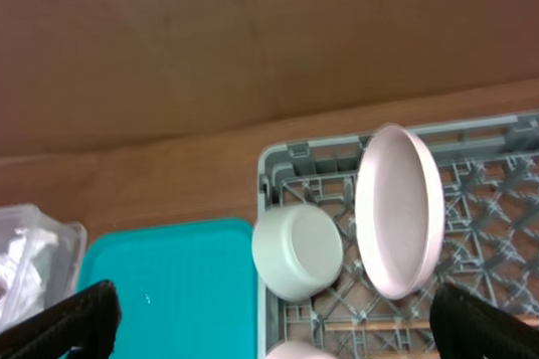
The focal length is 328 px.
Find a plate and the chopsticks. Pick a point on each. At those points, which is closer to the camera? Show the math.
Plate: pixel (400, 210), depth ≈ 35.4 cm
Chopsticks: pixel (377, 324), depth ≈ 40.2 cm
Comparison: 35.4 < 40.2
Closer to the camera: plate
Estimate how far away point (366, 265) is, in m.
0.377
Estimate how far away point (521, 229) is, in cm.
41.6
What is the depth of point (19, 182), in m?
0.673
